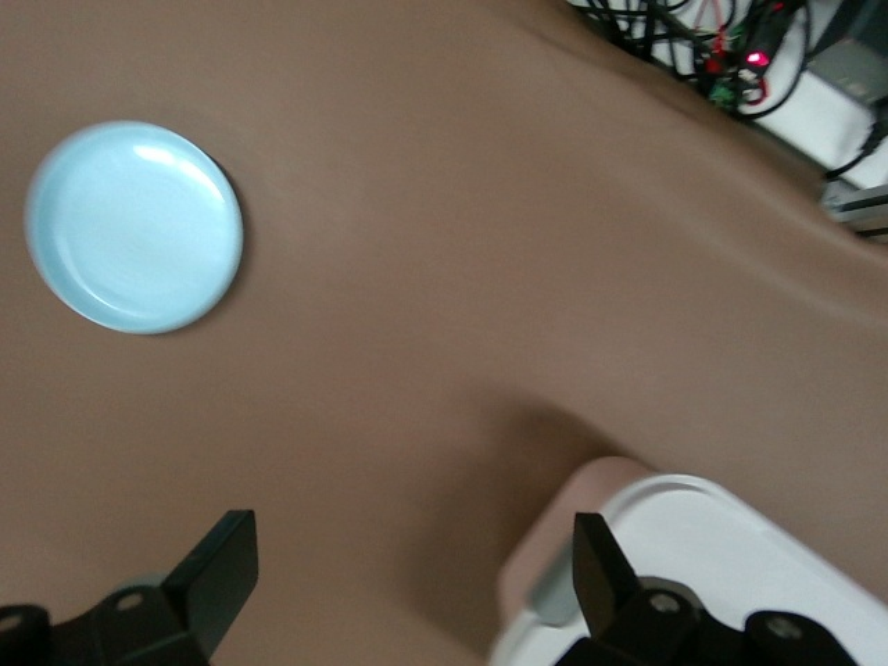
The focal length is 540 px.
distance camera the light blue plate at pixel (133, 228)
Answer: ~49.1 centimetres
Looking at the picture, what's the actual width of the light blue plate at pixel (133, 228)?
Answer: ~18.8 centimetres
